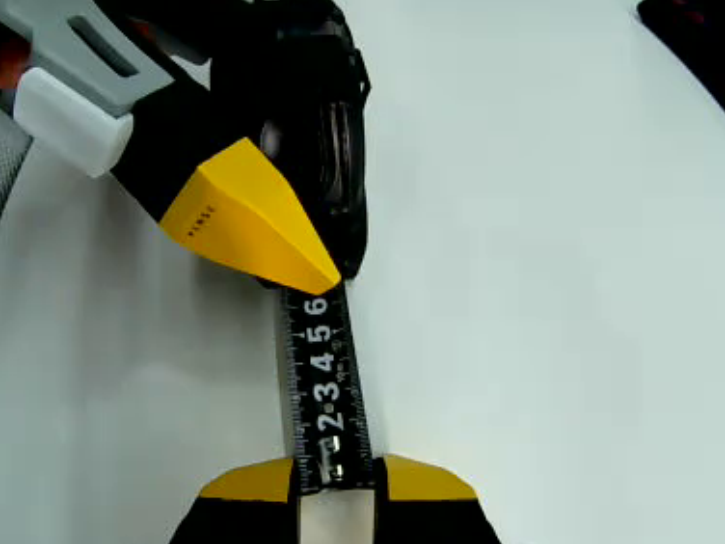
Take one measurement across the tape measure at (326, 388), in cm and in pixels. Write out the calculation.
Actual size ≈ 2.3 cm
Opposite edges: (283, 395), (360, 383)
Size in pixels = √((360 − 283)² + (395 − 383)²) = 78 px
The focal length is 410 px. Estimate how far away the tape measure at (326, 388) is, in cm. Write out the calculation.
Depth = focal length × actual size ÷ size in pixels = 410 × 2.3 ÷ 78 = 12.1 cm
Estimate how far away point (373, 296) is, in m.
0.161
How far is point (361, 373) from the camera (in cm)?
14.6
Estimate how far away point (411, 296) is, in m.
0.160
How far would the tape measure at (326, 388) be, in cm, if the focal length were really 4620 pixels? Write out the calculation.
Depth = focal length × actual size ÷ size in pixels = 4620 × 2.3 ÷ 78 = 136.2 cm
